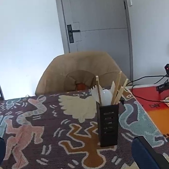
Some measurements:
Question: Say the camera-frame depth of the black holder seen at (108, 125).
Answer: 34.7 centimeters

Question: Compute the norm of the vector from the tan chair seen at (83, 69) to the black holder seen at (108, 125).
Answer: 59.6 centimeters

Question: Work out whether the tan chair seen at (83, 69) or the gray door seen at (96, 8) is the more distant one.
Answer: the gray door

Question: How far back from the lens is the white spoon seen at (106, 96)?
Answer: 32.4 centimeters

